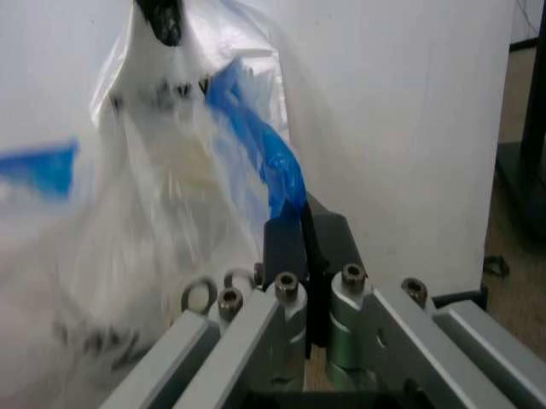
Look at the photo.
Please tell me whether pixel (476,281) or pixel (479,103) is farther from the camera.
Pixel (476,281) is deeper.
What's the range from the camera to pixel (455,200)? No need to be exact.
20 inches or so.
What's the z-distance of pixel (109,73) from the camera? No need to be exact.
It's about 16 inches away.
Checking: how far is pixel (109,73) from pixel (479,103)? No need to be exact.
That's roughly 23 inches.
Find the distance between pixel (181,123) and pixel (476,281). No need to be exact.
Straight line: 24 inches.
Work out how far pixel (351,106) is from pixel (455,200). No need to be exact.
Looks like 9 inches.
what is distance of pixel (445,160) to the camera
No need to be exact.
Pixel (445,160) sits about 19 inches away.
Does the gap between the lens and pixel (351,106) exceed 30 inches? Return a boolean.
false
